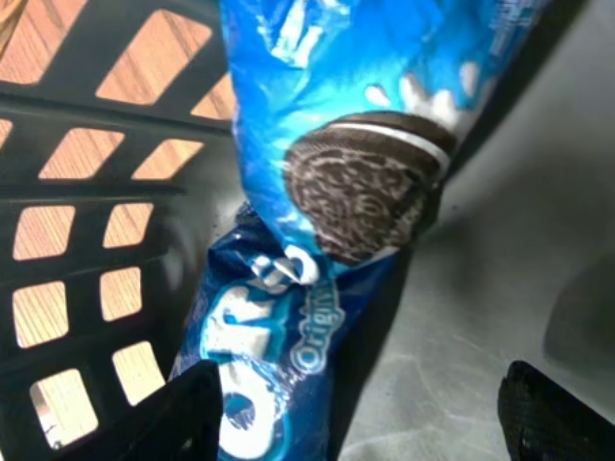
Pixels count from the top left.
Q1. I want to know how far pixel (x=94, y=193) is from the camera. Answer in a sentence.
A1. The distance from the camera to pixel (x=94, y=193) is 12.7 centimetres.

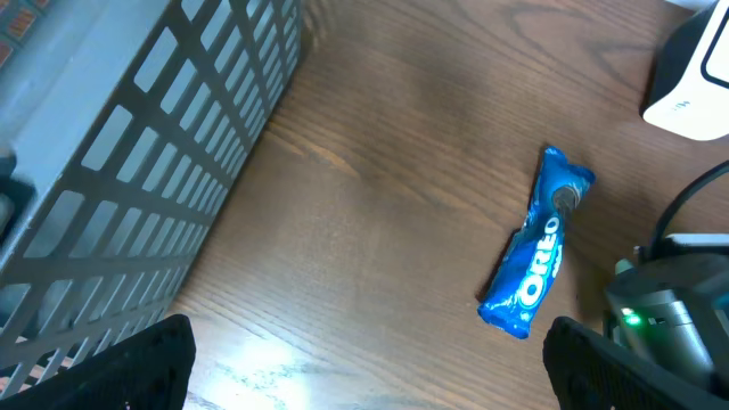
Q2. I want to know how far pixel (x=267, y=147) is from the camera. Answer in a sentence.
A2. The distance from the camera to pixel (x=267, y=147) is 37.6 centimetres.

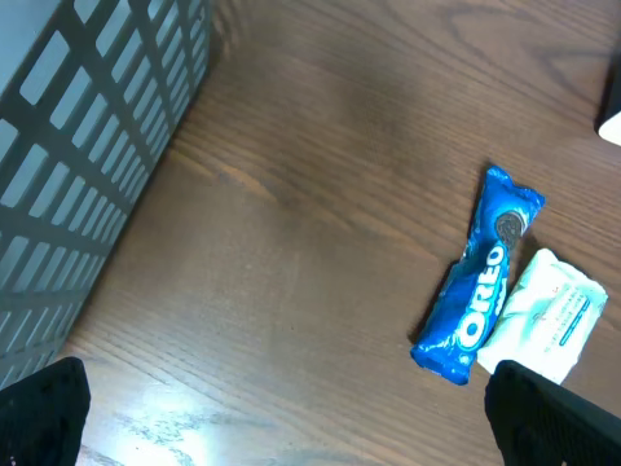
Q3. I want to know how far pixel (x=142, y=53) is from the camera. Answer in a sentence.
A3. The distance from the camera to pixel (x=142, y=53) is 22.5 centimetres.

